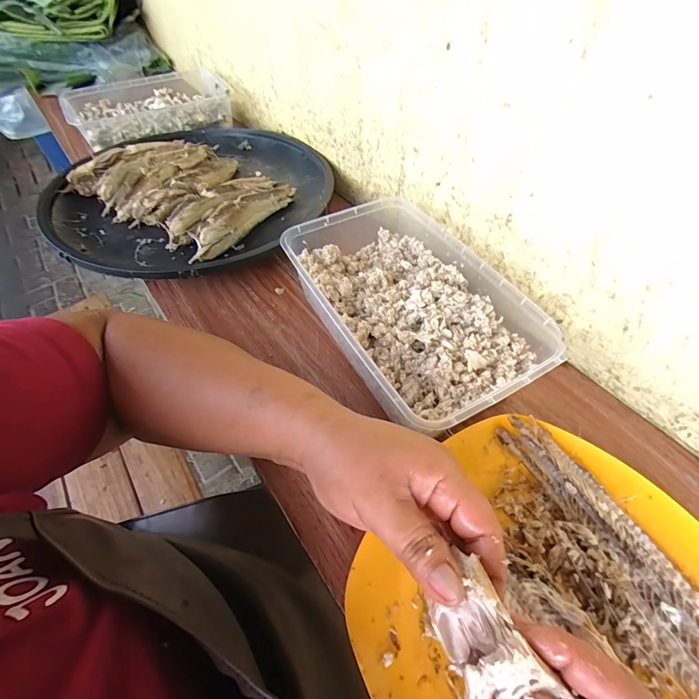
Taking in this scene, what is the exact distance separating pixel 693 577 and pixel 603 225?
0.856 ft

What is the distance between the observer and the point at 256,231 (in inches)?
18.34

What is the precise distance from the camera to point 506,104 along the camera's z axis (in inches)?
11.96

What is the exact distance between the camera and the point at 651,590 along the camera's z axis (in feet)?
0.80

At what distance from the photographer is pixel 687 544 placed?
262 millimetres

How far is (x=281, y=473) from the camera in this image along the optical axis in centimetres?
30.7

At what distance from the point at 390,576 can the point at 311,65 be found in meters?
0.59

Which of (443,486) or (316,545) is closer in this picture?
(443,486)

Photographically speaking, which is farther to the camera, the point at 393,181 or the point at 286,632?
the point at 393,181

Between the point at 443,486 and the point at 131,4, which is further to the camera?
the point at 131,4

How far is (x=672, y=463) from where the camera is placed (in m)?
0.31

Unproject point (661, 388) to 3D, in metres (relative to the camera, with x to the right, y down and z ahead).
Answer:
(0.271, 0.034, 0.317)

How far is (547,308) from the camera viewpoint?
36.8 cm

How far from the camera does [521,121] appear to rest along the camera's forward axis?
30.2 centimetres

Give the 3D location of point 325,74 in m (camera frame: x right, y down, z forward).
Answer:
(-0.031, -0.353, 0.467)

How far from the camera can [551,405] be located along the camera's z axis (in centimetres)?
34.8

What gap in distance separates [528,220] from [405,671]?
0.36 meters

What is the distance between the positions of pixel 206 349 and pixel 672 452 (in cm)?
40.8

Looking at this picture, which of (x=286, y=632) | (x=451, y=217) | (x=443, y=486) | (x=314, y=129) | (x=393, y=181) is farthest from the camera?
(x=314, y=129)

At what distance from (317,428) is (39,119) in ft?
4.49

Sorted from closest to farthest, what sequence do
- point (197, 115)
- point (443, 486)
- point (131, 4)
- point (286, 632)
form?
point (443, 486), point (286, 632), point (197, 115), point (131, 4)

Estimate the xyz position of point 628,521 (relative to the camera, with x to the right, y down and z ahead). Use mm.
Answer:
(202, 125, 264)

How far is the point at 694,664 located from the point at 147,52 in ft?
4.27
